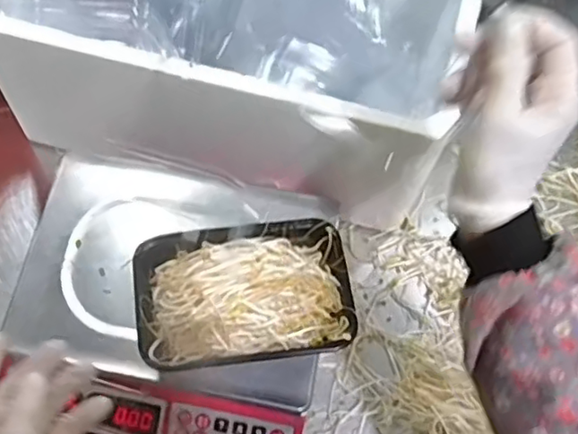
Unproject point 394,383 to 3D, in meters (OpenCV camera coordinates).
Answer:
(0.114, 0.183, 0.650)

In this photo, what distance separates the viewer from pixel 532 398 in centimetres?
39.3

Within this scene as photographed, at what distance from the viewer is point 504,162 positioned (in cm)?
38.8

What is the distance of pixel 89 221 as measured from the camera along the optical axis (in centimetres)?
60.3

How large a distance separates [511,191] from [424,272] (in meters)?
0.331

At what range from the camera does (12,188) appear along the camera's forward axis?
75.0cm

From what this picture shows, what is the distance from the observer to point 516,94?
1.261 feet

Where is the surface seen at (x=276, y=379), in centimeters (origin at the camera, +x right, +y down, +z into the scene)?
(-1.2, 14.9, 53.5)

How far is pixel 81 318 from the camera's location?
55.8cm

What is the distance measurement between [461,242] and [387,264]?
29.4cm

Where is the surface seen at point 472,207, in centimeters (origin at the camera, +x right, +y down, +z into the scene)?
(11.5, -0.3, 39.6)

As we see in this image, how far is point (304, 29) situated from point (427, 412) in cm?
48.7

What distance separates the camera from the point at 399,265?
2.353ft

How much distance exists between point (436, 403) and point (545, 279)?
0.299 metres

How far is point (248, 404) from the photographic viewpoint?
1.790 feet

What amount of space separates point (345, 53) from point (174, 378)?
0.468 meters

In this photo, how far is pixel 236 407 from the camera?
1.801 feet
